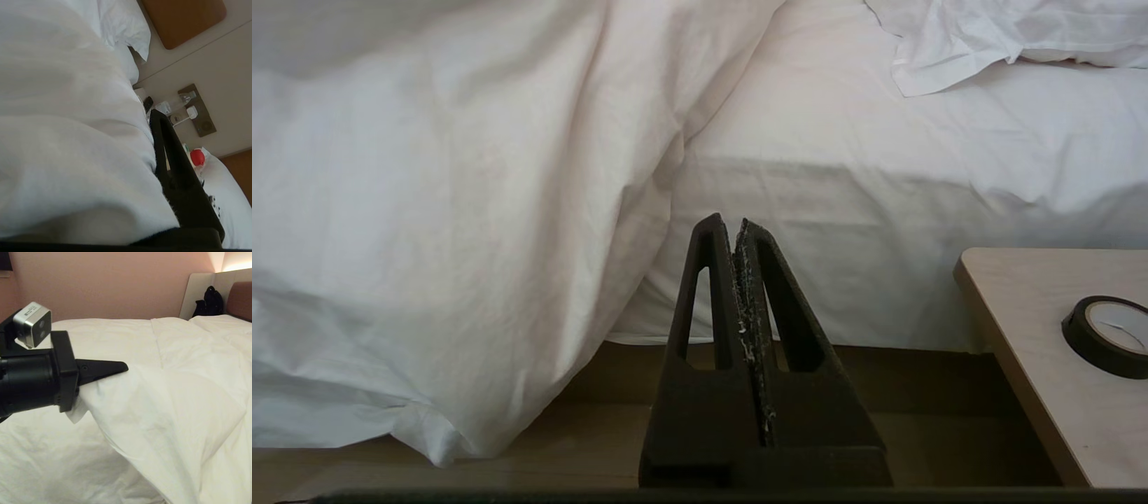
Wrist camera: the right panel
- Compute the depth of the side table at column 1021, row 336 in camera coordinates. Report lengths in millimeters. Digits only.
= 304
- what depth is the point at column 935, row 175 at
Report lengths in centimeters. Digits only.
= 37.2
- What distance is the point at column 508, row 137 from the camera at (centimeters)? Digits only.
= 31.7
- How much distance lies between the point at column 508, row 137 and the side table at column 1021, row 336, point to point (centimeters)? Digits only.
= 38.0
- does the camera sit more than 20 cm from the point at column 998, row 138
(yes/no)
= yes
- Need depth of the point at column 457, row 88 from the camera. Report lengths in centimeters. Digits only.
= 31.5
